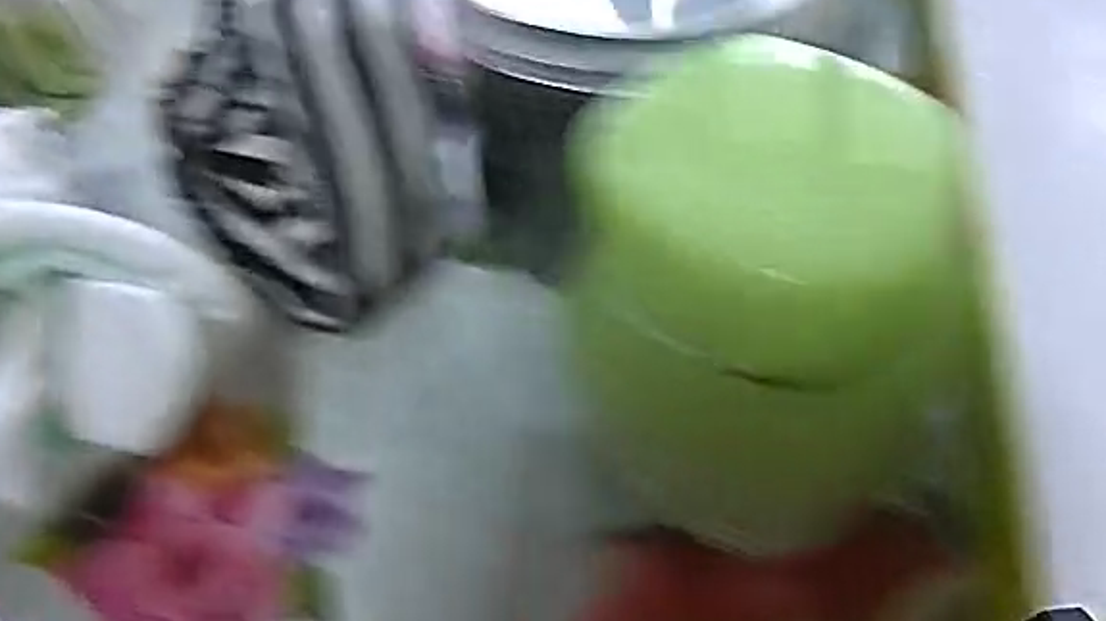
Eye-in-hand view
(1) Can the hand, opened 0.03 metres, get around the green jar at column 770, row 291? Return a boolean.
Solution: False
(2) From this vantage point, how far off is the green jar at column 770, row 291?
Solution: It's 5.4 inches away.
